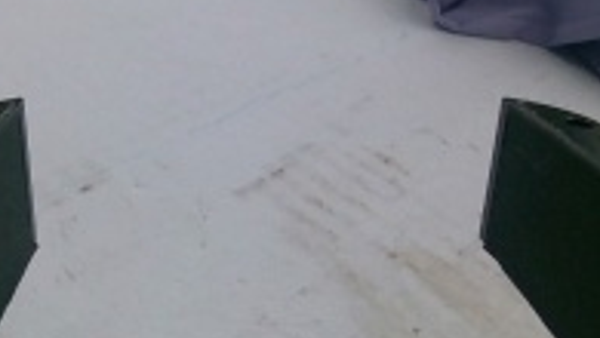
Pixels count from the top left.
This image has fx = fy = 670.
**Question:** How far away does point [321, 26] sit from the point where this was shot? Use inches. Return JSON.
**Answer:** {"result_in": 14.6}

**Question:** From where this photo was taken, how far away is point [484, 302]? Use inches. Return JSON.
**Answer:** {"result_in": 9.4}

**Question:** What distance separates point [444, 318] from the camera? Use inches. Return JSON.
**Answer:** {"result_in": 9.0}

**Question:** Depth estimate for point [367, 219], please. Use inches. Return JSON.
**Answer:** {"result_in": 10.1}

**Question:** distance from camera to point [223, 29]? Use inches. Return JSON.
**Answer:** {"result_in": 13.7}

**Question:** Point [109, 333] vs point [327, 139]: is the first one nearer the camera? Return JSON.
**Answer:** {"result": true}

